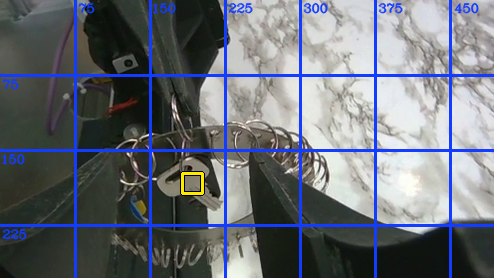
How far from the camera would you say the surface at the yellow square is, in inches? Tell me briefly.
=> 7 inches.
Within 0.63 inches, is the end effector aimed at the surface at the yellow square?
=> no
